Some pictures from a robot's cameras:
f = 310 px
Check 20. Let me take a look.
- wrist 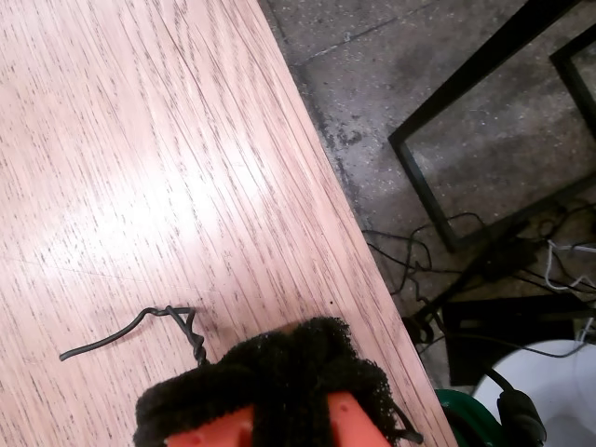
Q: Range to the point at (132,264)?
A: 8.2 centimetres.
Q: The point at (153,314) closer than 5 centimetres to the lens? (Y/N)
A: N.
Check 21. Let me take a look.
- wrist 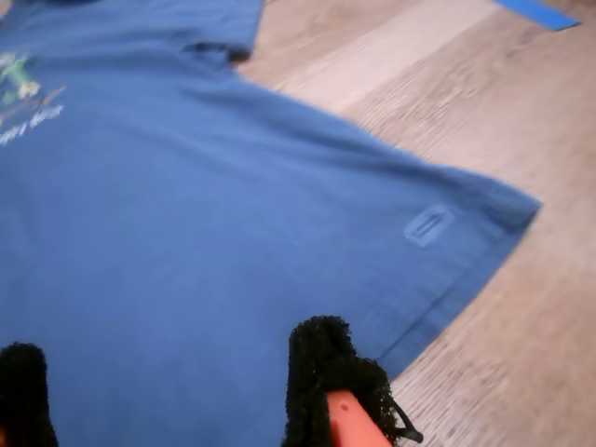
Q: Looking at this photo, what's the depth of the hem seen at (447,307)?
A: 19.9 centimetres.
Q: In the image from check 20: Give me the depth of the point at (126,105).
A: 8.2 centimetres.
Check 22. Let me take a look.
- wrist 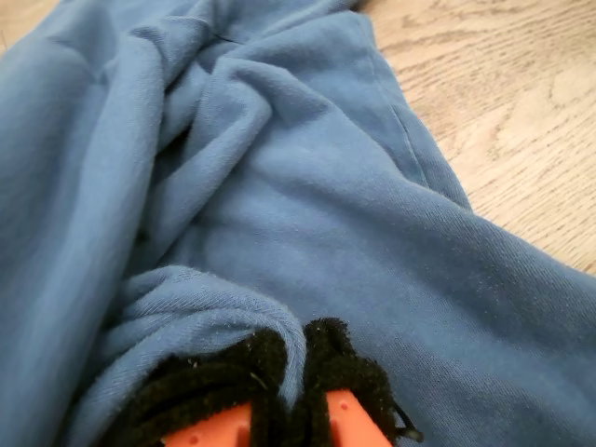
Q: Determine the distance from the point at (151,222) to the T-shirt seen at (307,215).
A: 6.1 centimetres.
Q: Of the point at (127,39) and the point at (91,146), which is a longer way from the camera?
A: The point at (127,39).
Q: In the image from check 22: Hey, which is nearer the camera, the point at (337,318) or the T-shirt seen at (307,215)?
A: The point at (337,318).
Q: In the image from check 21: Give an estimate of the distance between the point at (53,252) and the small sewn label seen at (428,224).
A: 26.7 centimetres.
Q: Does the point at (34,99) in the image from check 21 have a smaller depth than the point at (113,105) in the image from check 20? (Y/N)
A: N.
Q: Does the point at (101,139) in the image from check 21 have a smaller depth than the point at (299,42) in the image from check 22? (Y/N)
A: N.
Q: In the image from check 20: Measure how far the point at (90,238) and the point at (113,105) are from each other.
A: 3.5 centimetres.
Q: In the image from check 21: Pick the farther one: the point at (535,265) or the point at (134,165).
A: The point at (134,165).
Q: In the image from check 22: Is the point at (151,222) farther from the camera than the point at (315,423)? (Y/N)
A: Y.
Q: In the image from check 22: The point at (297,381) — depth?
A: 8.8 centimetres.
